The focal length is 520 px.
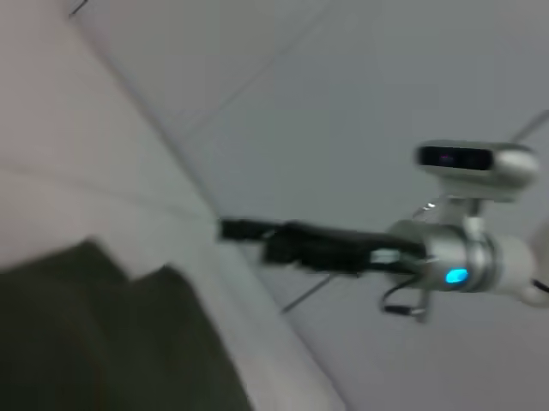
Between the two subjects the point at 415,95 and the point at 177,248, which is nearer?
the point at 177,248

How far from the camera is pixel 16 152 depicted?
50.3 centimetres

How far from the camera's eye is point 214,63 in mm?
939

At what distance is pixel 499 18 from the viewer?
78.8 cm

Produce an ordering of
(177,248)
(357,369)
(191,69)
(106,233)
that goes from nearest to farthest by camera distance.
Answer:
(106,233)
(177,248)
(357,369)
(191,69)

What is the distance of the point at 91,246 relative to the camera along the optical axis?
480mm

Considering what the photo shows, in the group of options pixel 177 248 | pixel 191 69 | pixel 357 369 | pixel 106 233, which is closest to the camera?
pixel 106 233

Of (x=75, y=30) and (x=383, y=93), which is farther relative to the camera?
(x=75, y=30)

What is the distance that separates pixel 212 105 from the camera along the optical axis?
0.93m

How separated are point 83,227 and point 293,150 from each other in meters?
0.44

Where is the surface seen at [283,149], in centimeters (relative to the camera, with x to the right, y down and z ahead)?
(2.5, -10.0, 87.9)

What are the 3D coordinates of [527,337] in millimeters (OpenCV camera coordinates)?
(360, 180, 733)

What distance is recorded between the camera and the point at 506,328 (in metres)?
0.74

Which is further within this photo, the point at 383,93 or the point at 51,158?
the point at 383,93

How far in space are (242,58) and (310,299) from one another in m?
0.43

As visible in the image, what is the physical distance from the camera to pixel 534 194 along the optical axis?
0.75 meters

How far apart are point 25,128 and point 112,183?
125 mm

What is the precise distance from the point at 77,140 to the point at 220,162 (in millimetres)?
301

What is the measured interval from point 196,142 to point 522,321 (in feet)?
1.94

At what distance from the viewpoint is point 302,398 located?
67.6cm

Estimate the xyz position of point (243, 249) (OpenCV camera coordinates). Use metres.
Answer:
(-0.043, 0.070, 0.880)

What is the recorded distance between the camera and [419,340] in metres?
0.78

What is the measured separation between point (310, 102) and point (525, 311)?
454 millimetres
